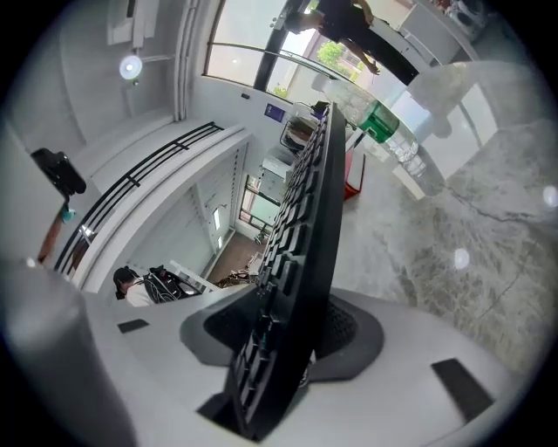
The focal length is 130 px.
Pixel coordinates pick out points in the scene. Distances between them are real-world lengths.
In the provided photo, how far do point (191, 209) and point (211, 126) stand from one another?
213.2cm

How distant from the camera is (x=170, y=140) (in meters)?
1.958

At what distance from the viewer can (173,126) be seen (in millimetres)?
2166

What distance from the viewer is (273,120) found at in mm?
2442

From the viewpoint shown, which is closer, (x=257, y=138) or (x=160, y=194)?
(x=160, y=194)

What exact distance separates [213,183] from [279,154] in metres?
1.691

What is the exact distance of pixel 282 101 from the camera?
78.85 inches

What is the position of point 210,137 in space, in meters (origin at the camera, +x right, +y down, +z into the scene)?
(-1.299, -1.580, 2.039)

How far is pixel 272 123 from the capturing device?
248.5cm

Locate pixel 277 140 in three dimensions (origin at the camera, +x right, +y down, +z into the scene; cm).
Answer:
(-5.5, -187.0, 271.2)

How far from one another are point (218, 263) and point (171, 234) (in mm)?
2917

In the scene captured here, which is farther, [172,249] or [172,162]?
[172,249]

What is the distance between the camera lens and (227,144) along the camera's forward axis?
2.190 m

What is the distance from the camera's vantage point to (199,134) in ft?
7.763

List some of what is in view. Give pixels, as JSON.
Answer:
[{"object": "keyboard", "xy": [300, 253]}, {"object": "clear bottle", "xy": [384, 132]}]

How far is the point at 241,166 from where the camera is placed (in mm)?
3468

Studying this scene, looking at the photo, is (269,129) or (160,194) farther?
(269,129)

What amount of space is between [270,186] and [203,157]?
199.4 centimetres
